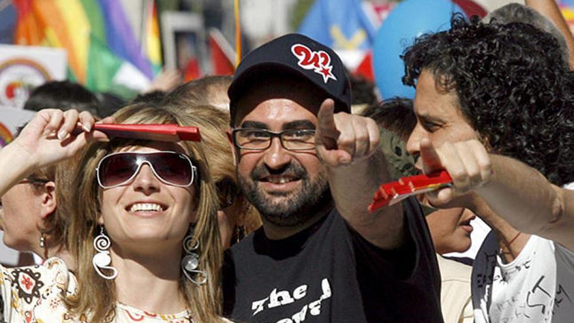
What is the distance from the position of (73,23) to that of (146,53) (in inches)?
26.5

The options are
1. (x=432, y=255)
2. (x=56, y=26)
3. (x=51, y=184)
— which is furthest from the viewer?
(x=56, y=26)

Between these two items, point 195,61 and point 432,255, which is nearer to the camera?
point 432,255

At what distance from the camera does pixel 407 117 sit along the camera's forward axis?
9.00m

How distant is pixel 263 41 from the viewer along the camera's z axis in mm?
18234

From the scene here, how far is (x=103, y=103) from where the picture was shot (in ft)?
42.3

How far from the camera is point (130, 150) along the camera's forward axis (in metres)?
6.12

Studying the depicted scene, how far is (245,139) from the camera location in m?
6.39

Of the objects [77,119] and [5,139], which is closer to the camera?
[77,119]

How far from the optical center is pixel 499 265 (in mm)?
6102

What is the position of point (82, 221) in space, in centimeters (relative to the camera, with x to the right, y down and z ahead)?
(-57, 17, 624)

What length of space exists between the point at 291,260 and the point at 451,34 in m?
1.04

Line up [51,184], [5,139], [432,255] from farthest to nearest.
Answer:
[5,139]
[51,184]
[432,255]

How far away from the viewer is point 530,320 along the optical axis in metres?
5.74

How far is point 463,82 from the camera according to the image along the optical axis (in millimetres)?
6344

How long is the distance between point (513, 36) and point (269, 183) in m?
0.83

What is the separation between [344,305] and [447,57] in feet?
3.68

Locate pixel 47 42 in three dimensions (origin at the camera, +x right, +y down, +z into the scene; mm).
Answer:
(-1961, -974, 18453)

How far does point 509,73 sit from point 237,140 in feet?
2.65

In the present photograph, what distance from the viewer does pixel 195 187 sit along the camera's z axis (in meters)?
6.30

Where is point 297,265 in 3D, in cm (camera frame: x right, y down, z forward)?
(3, 28, 604)

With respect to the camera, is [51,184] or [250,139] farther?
[51,184]

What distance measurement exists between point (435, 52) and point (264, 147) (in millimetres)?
694
